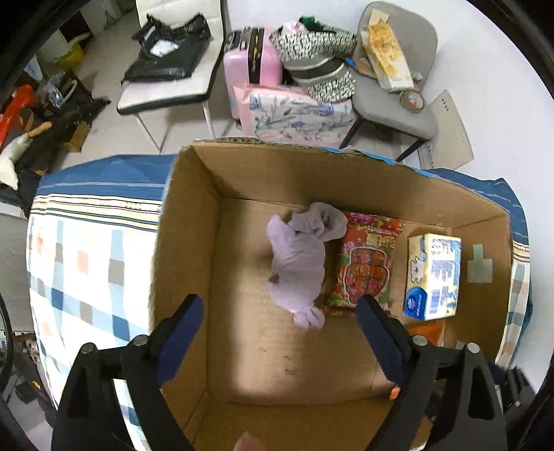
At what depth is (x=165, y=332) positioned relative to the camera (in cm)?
7.7

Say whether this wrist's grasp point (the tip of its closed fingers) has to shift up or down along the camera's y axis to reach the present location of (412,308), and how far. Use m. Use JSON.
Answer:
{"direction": "down", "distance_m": 0.050}

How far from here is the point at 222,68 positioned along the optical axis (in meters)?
0.69

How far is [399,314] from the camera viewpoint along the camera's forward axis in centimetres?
22.5

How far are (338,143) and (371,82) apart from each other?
341 millimetres

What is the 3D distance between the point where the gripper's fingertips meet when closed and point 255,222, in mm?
117

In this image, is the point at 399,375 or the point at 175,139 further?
the point at 175,139

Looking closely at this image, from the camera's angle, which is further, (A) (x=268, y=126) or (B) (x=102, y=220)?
(A) (x=268, y=126)

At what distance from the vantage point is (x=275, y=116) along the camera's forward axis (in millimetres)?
771

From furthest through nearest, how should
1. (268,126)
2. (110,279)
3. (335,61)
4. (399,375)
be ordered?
(268,126), (335,61), (110,279), (399,375)

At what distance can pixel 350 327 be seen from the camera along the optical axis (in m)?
0.22

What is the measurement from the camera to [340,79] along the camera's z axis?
1.949 feet

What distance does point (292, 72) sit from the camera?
63.6 cm

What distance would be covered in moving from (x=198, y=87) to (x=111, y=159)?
58.5cm

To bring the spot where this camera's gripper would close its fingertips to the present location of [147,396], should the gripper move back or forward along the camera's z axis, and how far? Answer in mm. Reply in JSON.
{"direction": "back", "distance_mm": 87}

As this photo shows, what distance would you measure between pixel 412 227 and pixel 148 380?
29.5cm

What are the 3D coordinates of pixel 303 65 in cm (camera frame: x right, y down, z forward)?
(8.2, -61.2, 58.3)

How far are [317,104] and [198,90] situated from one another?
45.2cm

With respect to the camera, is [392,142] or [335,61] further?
[392,142]

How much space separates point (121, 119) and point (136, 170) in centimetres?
134.6

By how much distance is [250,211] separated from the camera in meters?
0.23

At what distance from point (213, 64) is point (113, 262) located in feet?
2.79

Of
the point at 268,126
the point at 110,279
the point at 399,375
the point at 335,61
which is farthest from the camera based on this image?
the point at 268,126

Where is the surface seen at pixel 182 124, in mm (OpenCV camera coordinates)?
(-553, -632, 995)

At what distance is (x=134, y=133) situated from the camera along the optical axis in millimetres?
980

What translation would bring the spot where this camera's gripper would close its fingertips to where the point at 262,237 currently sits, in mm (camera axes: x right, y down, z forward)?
(-19, -33, 101)

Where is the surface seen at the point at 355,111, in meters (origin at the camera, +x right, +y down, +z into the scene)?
(0.277, -0.460, 0.657)
